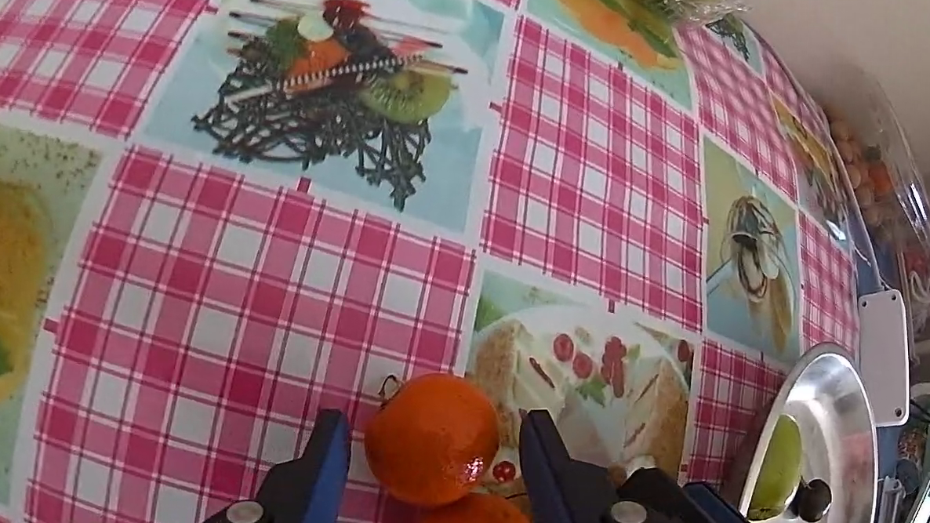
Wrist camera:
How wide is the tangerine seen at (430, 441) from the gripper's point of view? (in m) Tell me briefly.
0.04 meters wide.
